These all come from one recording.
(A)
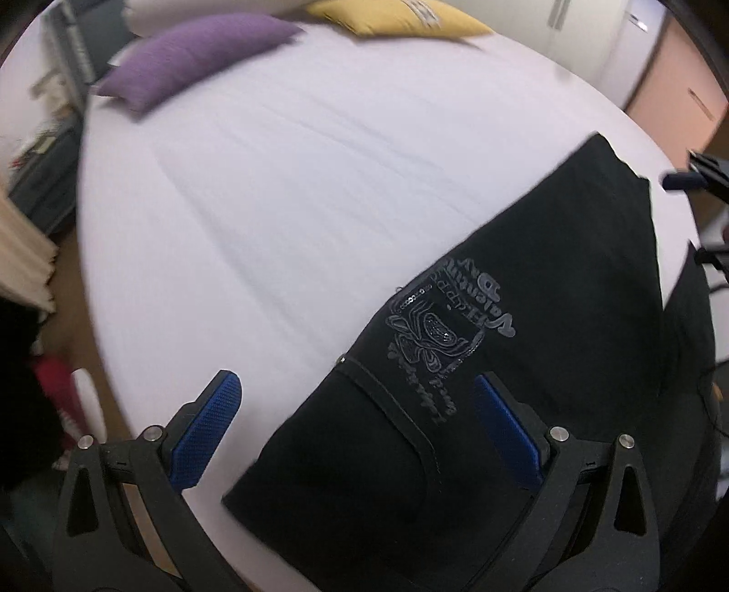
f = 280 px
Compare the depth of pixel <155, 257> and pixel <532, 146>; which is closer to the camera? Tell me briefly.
Pixel <155, 257>.
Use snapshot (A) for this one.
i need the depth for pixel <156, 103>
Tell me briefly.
Somewhere near 11.5 inches.
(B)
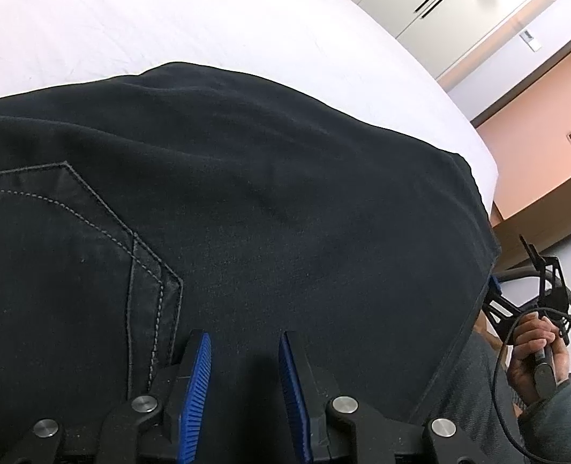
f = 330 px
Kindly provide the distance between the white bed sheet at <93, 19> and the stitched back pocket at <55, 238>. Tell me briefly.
roughly 9.7 inches
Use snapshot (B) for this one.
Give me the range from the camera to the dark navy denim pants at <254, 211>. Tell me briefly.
6.0 inches.
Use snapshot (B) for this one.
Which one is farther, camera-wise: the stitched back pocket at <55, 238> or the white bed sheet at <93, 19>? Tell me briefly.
That's the white bed sheet.
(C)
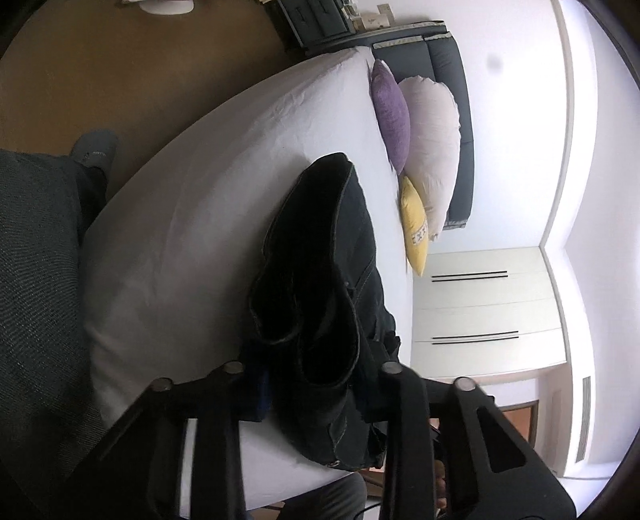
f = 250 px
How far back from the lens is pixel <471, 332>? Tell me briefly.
104.5 inches.
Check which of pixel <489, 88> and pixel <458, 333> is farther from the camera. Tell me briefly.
pixel <458, 333>
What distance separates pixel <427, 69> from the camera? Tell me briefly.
53.1 inches from the camera.
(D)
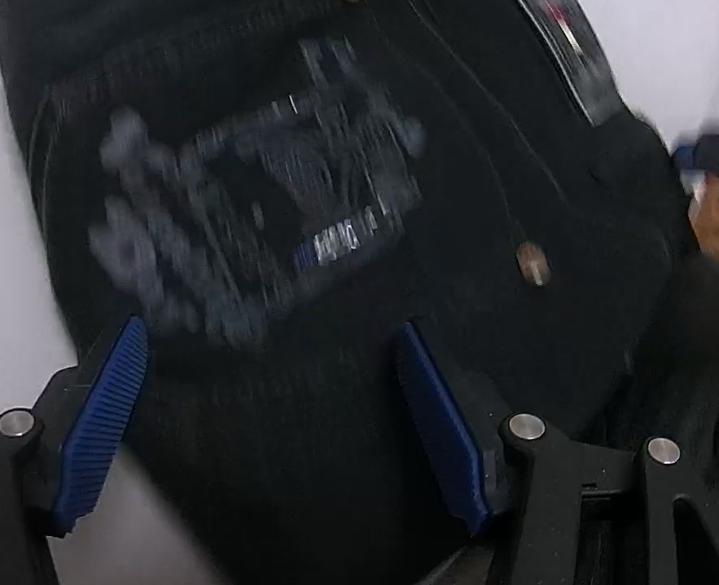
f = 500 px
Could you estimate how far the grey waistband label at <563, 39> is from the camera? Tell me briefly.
About 6.9 inches.
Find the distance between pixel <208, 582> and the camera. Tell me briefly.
Looks like 5.3 inches.
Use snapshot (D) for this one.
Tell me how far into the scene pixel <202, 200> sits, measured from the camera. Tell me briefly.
Roughly 5.1 inches from the viewpoint.
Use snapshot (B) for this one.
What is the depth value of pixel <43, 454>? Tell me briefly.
It's about 1.8 inches away.
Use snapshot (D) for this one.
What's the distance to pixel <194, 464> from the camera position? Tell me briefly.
About 4.7 inches from the camera.
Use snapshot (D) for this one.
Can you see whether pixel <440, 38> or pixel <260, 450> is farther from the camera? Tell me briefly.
Pixel <440, 38> is further.
